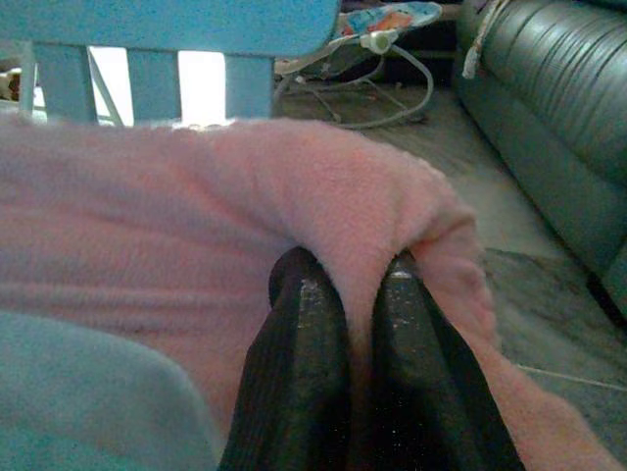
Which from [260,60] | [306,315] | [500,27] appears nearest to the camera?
[306,315]

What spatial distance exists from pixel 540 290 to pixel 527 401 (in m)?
0.76

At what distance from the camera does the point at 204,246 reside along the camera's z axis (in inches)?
4.13

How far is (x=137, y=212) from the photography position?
0.360ft

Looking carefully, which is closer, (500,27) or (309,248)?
(309,248)

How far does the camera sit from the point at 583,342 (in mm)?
651

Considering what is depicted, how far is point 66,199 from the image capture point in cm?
11.4

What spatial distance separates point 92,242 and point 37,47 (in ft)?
1.15

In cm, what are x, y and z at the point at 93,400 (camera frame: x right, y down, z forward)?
(-4.8, 3.7, 8.7)

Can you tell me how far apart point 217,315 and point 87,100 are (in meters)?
0.36

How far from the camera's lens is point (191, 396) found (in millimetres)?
85

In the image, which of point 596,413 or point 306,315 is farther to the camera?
point 596,413

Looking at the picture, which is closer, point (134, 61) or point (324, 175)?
point (324, 175)

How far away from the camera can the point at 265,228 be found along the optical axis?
0.323 feet

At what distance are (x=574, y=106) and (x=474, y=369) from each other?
76.7 centimetres

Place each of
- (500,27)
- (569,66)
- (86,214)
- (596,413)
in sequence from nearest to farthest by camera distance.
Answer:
(86,214), (596,413), (569,66), (500,27)

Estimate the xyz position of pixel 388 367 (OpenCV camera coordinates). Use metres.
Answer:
(0.011, 0.021, 0.061)

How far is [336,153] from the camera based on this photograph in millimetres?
92

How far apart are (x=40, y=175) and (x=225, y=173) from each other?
5.7 centimetres

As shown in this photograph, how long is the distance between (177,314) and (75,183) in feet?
0.17

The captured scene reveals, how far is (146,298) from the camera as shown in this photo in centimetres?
9.9

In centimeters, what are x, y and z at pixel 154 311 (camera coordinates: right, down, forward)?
(-3.9, 2.0, 9.8)

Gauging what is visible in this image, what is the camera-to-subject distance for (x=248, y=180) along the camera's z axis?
102 mm
